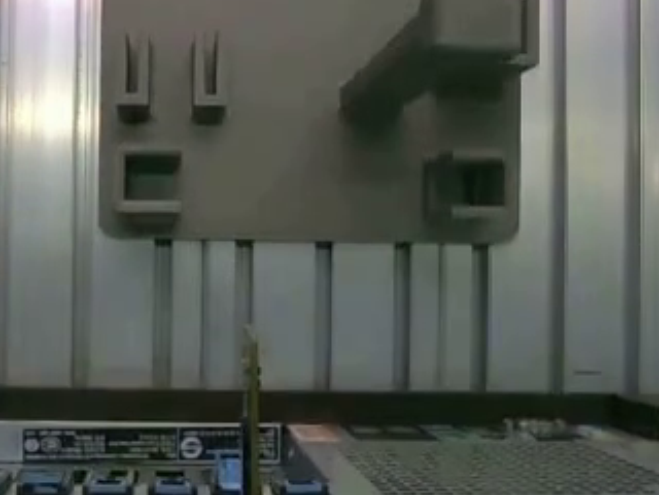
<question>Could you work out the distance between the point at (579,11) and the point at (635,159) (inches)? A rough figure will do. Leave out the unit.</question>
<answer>3</answer>
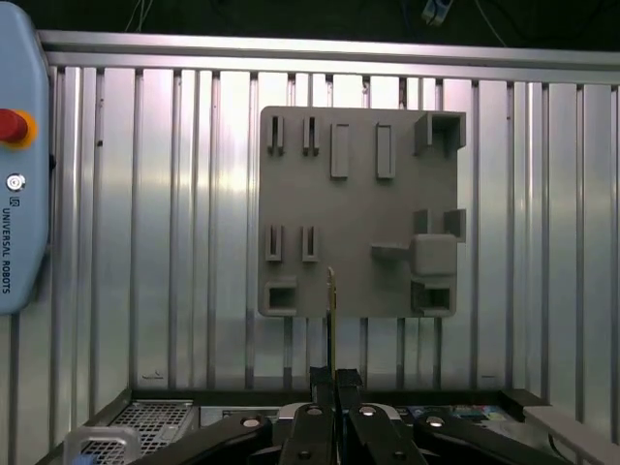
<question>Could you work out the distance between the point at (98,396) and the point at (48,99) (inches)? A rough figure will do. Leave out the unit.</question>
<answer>12</answer>
